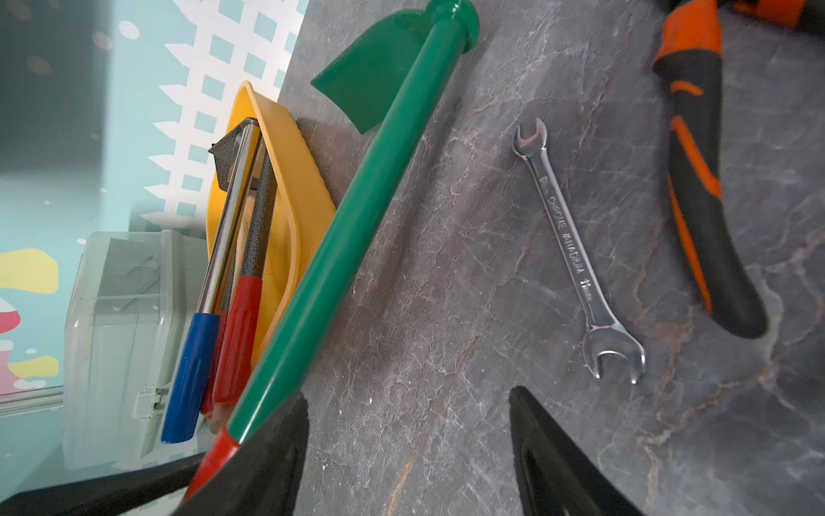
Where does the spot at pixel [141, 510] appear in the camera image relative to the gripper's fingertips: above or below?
Below
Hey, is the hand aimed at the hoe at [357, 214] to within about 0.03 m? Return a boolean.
False
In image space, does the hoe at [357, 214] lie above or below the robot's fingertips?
Above
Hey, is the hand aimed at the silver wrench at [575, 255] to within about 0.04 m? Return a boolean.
False
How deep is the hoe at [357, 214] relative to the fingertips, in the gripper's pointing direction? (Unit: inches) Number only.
3
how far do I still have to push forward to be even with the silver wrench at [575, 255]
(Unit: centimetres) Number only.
7
